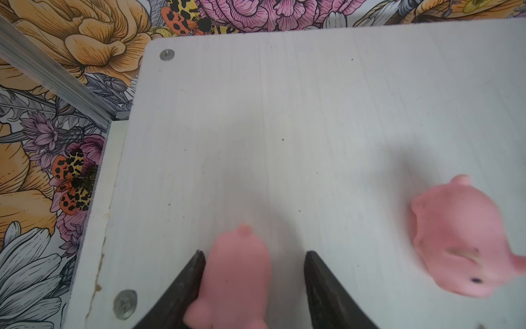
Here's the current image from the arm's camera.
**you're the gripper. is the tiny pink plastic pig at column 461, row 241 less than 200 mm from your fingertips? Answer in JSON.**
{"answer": true}

